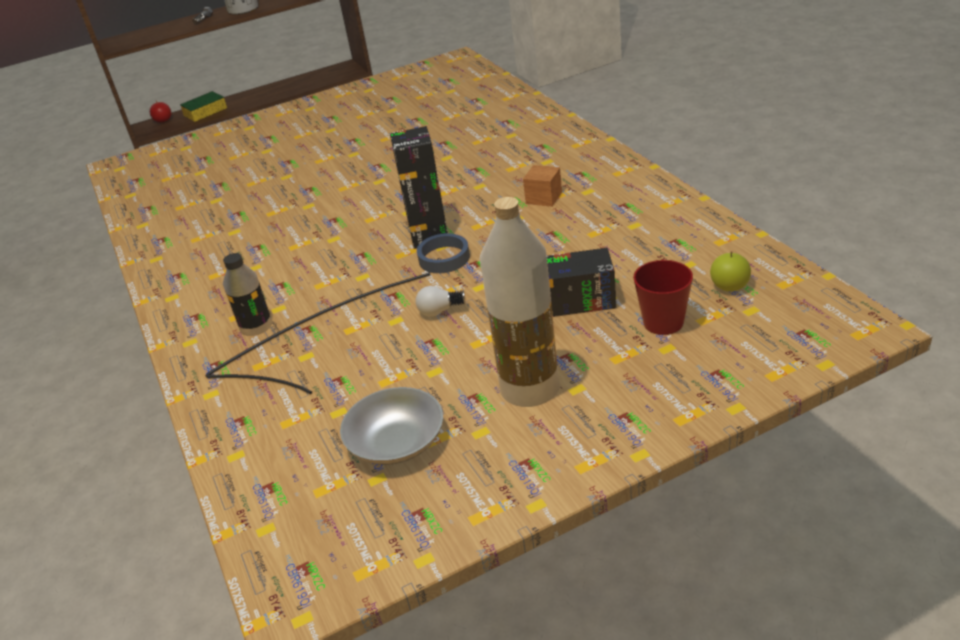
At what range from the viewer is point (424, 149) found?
156.5 cm

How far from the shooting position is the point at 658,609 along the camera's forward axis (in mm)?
1792

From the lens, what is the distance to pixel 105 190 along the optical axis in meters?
2.042

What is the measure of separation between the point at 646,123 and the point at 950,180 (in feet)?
3.540

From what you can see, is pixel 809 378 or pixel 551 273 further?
pixel 551 273

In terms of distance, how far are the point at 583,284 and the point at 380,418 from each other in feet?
1.251

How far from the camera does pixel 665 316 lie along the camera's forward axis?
4.465 feet

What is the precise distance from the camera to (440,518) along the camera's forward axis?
45.65 inches

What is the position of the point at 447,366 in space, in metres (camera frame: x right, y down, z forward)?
(-0.050, 0.071, 1.398)

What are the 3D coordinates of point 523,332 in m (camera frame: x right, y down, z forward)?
(0.058, 0.017, 1.220)

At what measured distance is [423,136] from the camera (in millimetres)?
1583

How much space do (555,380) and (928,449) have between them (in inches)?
45.78

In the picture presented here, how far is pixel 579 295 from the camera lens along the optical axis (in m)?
1.438

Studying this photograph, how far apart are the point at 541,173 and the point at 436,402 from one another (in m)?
0.625

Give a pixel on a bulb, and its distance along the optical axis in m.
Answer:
(437, 300), 1.475 m

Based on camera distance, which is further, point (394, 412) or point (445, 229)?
point (445, 229)

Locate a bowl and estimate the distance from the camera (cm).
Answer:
[391,425], 130.3 cm

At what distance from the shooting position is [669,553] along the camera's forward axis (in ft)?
6.211

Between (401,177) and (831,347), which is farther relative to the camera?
(401,177)
